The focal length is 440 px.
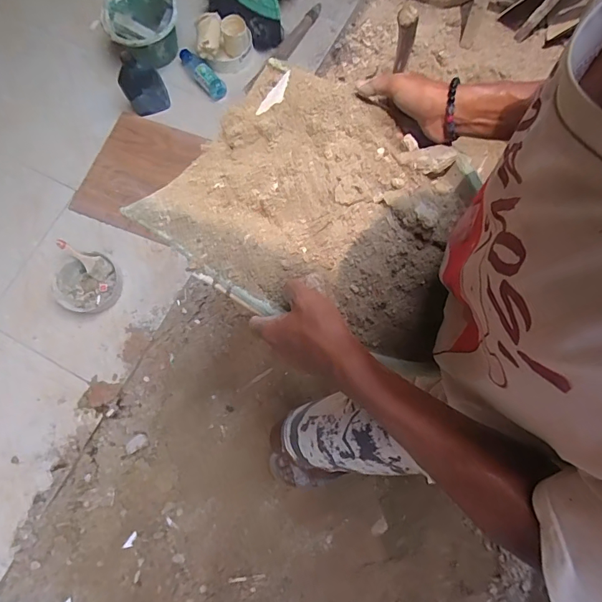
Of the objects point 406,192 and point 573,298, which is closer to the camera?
point 573,298

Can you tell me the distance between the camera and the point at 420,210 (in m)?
0.49

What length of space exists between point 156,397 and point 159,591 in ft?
1.64

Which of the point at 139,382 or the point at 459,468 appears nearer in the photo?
the point at 459,468

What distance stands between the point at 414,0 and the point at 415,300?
1.41 meters

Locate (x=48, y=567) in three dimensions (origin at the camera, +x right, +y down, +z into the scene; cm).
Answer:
(-64.7, 68.2, 112.0)

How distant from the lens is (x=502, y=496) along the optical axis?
12.70 inches

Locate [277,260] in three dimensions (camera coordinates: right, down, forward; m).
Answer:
(-0.026, -0.044, 0.467)

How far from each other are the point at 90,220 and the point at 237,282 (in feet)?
3.59

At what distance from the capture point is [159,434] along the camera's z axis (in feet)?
4.08

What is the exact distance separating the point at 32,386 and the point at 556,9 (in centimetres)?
192.0

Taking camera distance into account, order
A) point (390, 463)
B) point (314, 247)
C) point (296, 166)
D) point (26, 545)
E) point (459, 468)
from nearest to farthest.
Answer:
point (459, 468) → point (314, 247) → point (296, 166) → point (390, 463) → point (26, 545)

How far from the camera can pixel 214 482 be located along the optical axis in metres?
1.21

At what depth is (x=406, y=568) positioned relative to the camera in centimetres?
107.5

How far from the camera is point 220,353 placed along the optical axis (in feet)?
4.32

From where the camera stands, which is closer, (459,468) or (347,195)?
(459,468)

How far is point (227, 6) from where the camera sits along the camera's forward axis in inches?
55.05

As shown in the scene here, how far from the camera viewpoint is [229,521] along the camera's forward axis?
1.19 m

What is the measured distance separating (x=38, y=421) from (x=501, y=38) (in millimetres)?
1797

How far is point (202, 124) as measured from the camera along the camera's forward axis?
4.598 ft

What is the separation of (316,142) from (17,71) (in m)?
1.43

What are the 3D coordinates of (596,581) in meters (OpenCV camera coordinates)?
(0.166, 0.157, 0.246)

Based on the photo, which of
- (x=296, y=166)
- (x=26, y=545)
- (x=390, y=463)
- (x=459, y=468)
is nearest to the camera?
(x=459, y=468)
